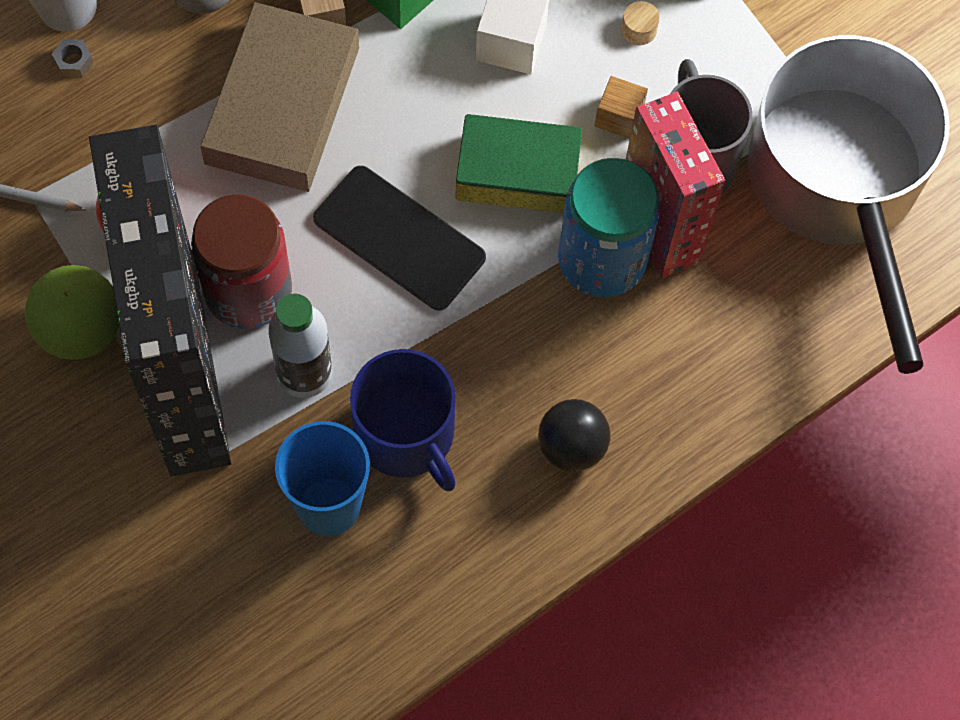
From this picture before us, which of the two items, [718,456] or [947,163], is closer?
[718,456]

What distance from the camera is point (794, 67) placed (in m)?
1.817

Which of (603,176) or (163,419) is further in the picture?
(603,176)

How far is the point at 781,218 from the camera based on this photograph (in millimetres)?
1823

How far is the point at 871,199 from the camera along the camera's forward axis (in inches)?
68.42

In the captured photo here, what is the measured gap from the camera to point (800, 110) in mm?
1872

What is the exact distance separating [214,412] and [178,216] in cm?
16.3

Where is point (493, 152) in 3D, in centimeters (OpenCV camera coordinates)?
(1.2, -19.1, 180.6)

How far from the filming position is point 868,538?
7.720 feet

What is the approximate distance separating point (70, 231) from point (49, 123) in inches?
4.58

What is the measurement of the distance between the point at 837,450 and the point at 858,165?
620 mm

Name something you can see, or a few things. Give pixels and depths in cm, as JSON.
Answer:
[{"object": "jar", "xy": [608, 227], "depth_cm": 168.1}]

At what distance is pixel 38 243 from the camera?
1808 mm

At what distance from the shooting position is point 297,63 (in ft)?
6.034

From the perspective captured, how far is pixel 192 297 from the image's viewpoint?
1572mm

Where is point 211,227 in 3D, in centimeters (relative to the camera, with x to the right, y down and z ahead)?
(-23.0, -11.3, 167.9)

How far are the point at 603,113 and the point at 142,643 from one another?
25.27 inches
